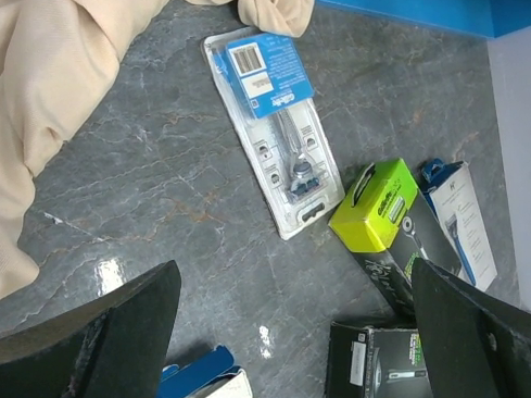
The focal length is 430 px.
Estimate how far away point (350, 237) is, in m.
0.46
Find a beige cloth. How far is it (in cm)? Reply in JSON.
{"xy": [43, 26], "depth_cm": 25.3}
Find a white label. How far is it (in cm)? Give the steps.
Pixel: (359, 347)
Endpoints: (356, 385), (359, 343)
Span in pixels = √((359 - 356)² + (385 - 343)²) = 42 px
Real span ≈ 4.1 cm
Depth = focal length · real span / span in pixels = 430 · 4.1 / 42 = 42.0 cm
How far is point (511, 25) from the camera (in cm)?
72.9
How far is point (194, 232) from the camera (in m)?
0.36
